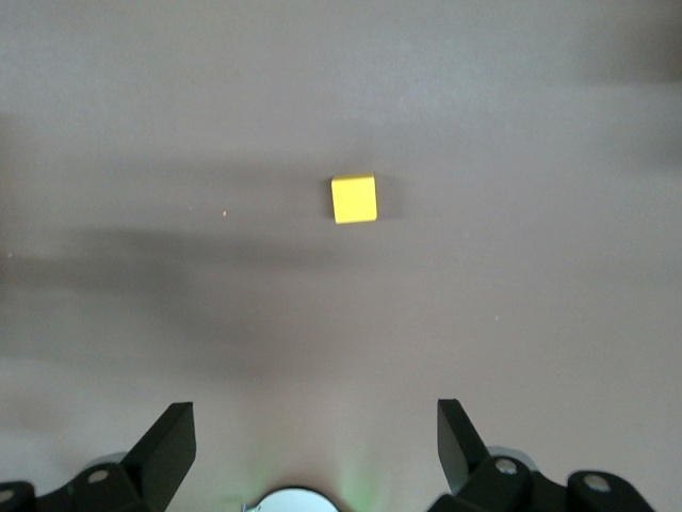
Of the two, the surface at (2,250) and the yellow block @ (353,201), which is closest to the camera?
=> yellow block @ (353,201)
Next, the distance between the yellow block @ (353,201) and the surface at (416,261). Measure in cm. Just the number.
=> 12.9
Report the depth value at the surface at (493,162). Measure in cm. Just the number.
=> 50.0
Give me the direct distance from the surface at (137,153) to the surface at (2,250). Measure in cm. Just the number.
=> 25.0
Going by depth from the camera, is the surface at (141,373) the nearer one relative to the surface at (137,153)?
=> nope
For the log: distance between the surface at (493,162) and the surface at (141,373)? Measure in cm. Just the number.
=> 58.2
